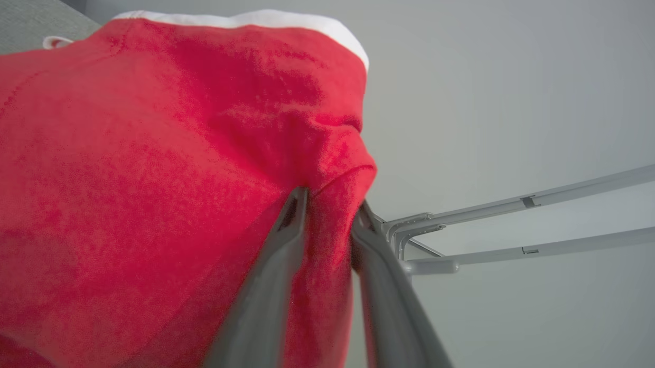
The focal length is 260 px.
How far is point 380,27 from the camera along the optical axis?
41.5cm

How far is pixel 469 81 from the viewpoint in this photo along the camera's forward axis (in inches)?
17.58

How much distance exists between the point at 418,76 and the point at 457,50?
72mm

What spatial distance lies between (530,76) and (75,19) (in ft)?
1.91

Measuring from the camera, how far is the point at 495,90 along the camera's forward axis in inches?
17.61

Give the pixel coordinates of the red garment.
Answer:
[150, 178]

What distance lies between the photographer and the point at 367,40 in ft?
1.42

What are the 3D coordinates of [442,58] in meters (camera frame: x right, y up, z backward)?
(0.196, 0.215, -0.434)

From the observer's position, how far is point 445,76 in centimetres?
45.1

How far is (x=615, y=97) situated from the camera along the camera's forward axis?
0.39m

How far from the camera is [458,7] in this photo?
38.0 cm

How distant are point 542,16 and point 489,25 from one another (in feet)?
0.23

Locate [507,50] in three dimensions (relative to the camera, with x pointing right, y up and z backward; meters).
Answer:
(0.290, 0.215, -0.403)

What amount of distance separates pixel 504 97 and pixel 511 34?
0.342ft

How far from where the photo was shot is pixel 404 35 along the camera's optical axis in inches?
16.54
